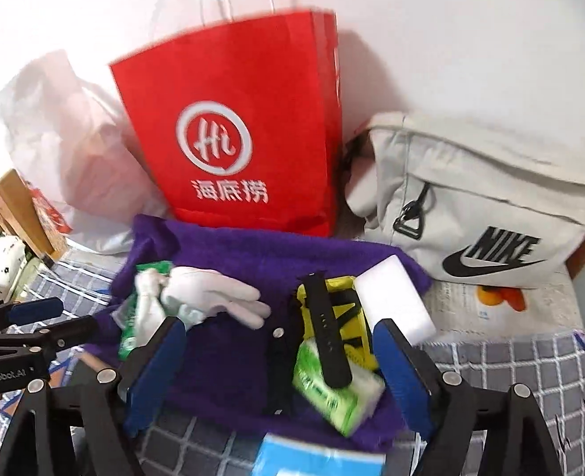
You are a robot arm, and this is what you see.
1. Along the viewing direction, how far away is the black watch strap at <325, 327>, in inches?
around 8 inches
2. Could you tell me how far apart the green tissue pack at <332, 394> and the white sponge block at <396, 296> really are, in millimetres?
around 96 millimetres
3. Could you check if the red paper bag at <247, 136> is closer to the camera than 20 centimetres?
no
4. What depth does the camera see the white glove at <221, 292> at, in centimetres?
around 25 centimetres
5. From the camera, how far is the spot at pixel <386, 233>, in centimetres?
around 29 centimetres
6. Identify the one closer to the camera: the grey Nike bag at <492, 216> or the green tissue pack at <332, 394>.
the green tissue pack
